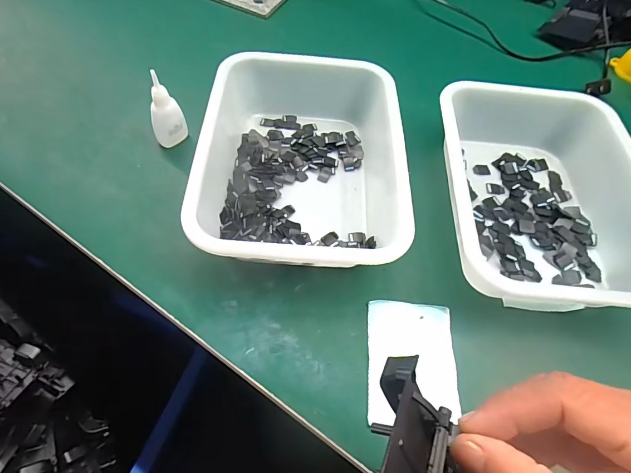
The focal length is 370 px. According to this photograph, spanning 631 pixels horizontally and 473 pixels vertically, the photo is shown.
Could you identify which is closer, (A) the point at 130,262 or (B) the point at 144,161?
(A) the point at 130,262

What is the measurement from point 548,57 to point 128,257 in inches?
24.54

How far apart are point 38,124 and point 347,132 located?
34.5 centimetres

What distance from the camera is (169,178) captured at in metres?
0.388

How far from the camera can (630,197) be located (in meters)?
0.355

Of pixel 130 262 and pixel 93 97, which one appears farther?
pixel 93 97

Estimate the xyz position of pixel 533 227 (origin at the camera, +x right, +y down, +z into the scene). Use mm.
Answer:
(218, -9, 383)

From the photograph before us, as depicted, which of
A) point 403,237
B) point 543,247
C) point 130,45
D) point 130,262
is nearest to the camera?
point 403,237

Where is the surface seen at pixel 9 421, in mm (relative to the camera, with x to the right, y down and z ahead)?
(-363, 219, 432)

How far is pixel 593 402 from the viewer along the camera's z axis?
140mm

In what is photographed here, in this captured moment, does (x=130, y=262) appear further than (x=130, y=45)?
No

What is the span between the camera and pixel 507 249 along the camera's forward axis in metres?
0.364

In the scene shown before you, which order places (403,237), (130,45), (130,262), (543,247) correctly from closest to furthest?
(403,237)
(130,262)
(543,247)
(130,45)

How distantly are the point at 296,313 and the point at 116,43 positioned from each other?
458 millimetres

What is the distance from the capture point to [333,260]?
1.001 feet

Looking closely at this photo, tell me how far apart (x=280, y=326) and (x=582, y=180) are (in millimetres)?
352

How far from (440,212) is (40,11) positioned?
61.1 centimetres

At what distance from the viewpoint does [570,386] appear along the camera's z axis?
148 millimetres

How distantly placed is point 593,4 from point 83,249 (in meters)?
0.770

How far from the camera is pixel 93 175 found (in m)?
0.375

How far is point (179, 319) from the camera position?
1.013ft

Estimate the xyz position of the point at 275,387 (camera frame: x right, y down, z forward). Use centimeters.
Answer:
(-3.1, 11.6, 28.8)

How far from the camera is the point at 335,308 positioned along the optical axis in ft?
1.061
